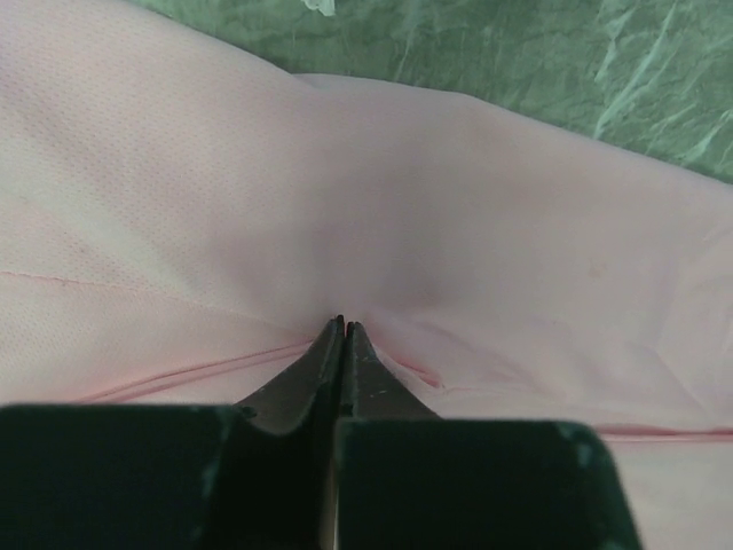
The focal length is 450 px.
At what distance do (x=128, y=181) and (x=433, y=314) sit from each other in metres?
0.113

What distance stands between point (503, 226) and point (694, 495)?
237mm

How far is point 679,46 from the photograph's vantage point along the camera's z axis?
0.500 feet

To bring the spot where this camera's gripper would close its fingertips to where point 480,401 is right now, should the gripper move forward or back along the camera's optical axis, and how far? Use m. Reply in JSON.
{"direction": "forward", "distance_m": 0.048}

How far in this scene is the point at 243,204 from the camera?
140mm

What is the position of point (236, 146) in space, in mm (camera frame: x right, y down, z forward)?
(-38, -39, 133)

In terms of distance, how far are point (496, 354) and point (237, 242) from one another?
0.113 metres

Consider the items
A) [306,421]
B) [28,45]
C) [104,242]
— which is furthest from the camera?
[104,242]

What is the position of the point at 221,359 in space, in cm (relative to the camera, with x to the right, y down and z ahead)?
(-5.2, 2.9, 16.1)

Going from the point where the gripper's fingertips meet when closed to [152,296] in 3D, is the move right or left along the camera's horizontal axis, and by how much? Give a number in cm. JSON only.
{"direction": "left", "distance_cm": 6.3}

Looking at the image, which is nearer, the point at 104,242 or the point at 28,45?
the point at 28,45

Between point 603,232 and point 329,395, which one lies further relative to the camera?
point 603,232

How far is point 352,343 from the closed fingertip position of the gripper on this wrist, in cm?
2.8

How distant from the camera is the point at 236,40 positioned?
0.123 m

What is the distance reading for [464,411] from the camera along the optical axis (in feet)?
0.647

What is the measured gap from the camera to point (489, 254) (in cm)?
16.8

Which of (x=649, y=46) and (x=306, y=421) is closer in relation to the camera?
(x=306, y=421)

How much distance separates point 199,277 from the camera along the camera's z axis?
0.145 m

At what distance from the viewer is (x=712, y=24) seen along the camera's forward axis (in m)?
0.152

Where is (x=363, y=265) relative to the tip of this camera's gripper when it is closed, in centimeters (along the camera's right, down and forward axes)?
(0.5, -2.2, 1.0)

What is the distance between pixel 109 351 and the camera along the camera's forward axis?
0.486ft

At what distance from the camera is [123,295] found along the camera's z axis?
143 millimetres

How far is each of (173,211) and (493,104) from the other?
106mm

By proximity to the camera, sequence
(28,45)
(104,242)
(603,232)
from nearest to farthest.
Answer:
(28,45), (104,242), (603,232)

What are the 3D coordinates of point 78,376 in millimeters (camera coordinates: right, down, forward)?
(-97, 33, 150)

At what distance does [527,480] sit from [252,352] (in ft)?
0.467

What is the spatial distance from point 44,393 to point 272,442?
14.8 cm
